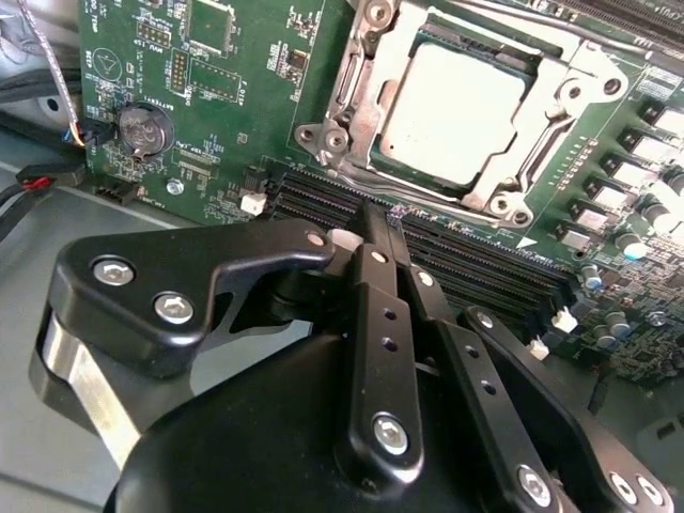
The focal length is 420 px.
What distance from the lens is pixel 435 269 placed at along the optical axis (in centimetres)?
19.5

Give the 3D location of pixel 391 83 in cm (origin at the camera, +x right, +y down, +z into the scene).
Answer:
(1.8, -5.9, 14.6)

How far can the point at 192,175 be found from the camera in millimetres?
190

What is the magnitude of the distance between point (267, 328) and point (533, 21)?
125 mm

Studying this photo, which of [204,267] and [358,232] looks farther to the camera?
[358,232]

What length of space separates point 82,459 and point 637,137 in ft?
0.666

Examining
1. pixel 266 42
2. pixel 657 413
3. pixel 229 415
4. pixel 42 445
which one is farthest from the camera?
pixel 657 413

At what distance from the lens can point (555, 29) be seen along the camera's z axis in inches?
5.22

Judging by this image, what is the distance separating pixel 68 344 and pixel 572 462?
0.323 ft

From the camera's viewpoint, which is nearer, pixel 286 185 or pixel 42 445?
pixel 42 445

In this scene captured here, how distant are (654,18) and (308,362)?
0.473ft

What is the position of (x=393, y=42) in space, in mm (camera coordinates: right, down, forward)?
(17, -69, 138)

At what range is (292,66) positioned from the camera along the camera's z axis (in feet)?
0.509

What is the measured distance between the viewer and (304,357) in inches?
3.15

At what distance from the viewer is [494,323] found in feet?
0.392

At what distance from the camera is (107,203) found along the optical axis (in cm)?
19.9

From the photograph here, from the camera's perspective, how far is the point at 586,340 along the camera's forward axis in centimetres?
20.6

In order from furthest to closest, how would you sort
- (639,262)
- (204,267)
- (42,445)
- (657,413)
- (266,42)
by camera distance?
(657,413) > (639,262) > (266,42) > (42,445) > (204,267)

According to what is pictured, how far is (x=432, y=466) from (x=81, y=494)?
0.099m

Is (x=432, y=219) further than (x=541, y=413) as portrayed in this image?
Yes

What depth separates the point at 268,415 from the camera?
0.214ft

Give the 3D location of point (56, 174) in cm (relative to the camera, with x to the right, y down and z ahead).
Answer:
(-12.5, -3.5, 18.5)

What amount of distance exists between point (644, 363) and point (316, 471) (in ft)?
0.707
